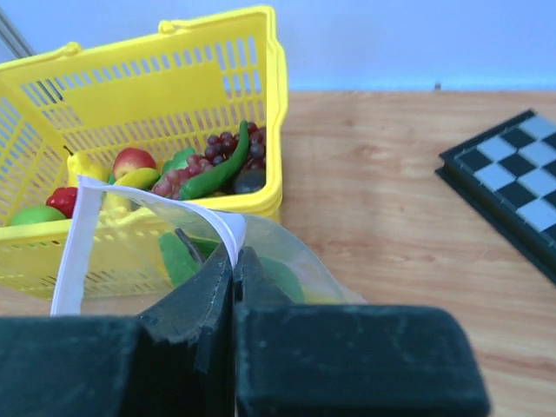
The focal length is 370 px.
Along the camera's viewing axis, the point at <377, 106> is sixty-eight centimetres out.
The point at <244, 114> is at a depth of fifty-eight centimetres.
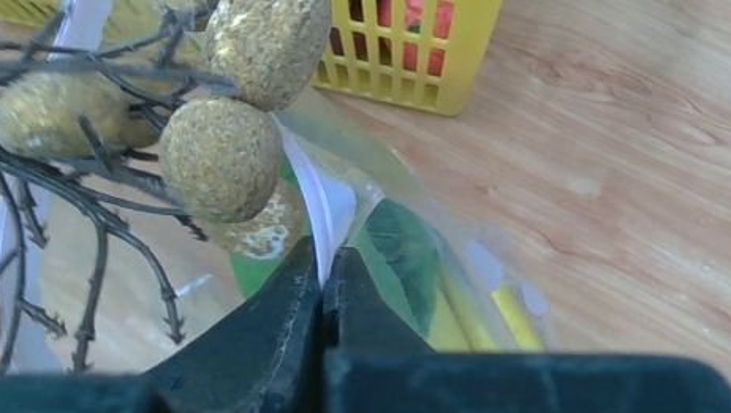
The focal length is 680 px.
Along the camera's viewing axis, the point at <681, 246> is forty-two centimetres out.
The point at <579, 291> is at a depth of forty-two centimetres.
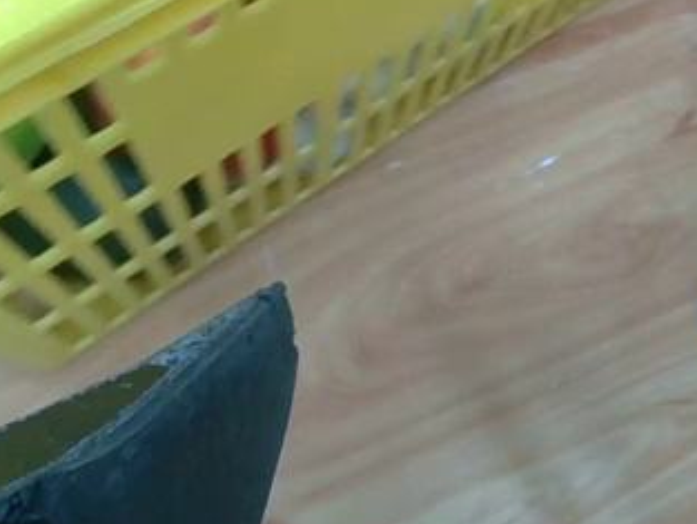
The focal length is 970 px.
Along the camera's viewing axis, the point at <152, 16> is nineteen centimetres out.
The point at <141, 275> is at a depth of thirty-seven centimetres.
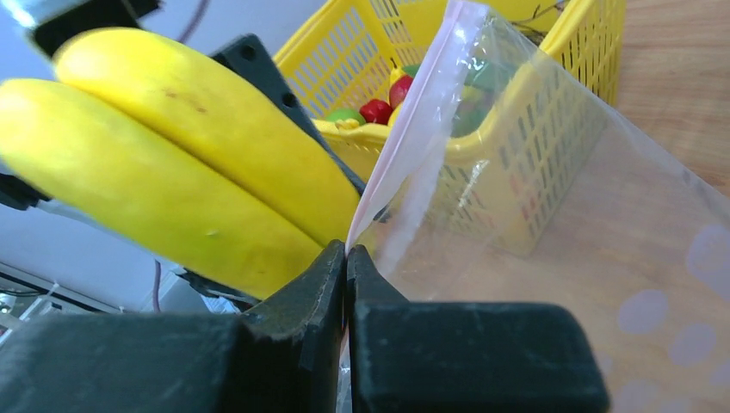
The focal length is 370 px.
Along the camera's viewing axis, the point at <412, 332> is three centimetres out.
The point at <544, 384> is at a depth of three centimetres.
